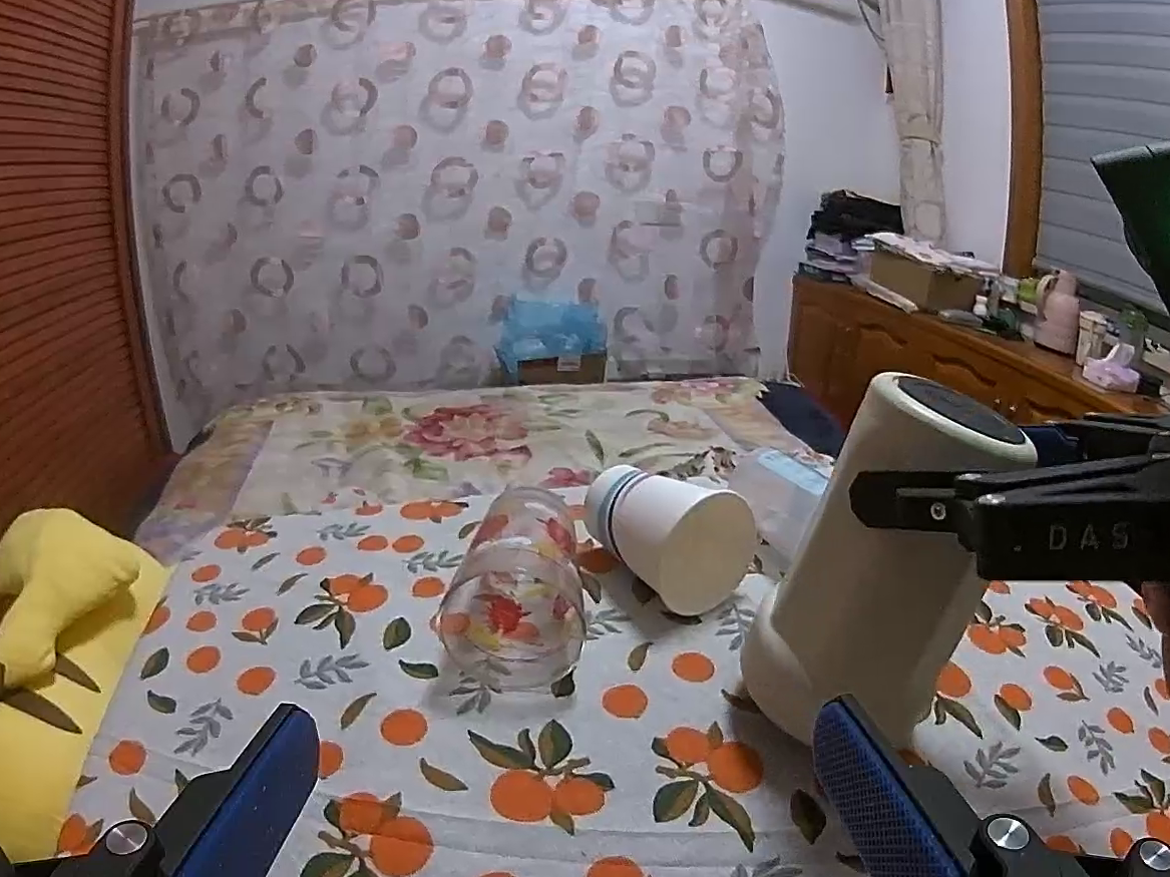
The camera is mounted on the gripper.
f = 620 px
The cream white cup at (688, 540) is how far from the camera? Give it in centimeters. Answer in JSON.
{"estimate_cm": 30.5}

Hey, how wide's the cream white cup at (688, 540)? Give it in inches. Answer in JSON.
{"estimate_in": 2.3}

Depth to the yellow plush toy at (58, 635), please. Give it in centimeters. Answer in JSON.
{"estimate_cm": 40.4}

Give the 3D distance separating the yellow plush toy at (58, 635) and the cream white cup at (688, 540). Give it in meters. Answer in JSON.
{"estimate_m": 0.527}

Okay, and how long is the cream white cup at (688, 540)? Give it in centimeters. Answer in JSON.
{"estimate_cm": 9.8}

